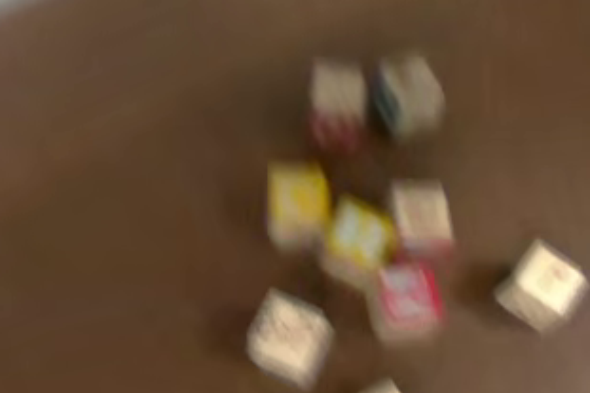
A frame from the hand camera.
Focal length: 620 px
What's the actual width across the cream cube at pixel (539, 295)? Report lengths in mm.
37 millimeters.
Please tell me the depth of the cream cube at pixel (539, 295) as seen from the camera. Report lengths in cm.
33.0 centimeters.
